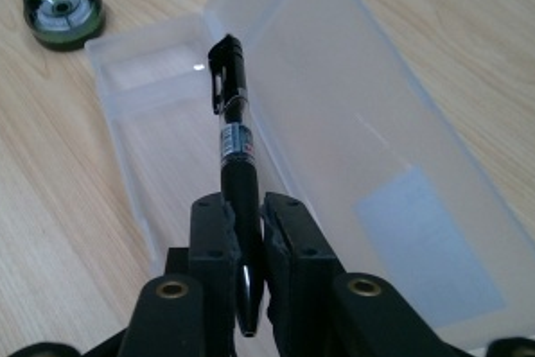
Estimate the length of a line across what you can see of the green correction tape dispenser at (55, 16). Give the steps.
Real size ≈ 4.9 cm
Edges: (24, 16), (103, 16)
Apparent size = 103 - 24 = 79 px
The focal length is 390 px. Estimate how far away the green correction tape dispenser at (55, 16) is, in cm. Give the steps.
Depth = focal length * real size / apparent size = 390 * 4.9 / 79 = 24.2 cm
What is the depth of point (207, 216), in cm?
9.3
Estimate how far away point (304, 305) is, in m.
0.08
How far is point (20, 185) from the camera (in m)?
0.21
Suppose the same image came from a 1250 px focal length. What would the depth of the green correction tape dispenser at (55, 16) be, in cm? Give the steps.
Depth = focal length * real size / apparent size = 1250 * 4.9 / 79 = 77.5 cm
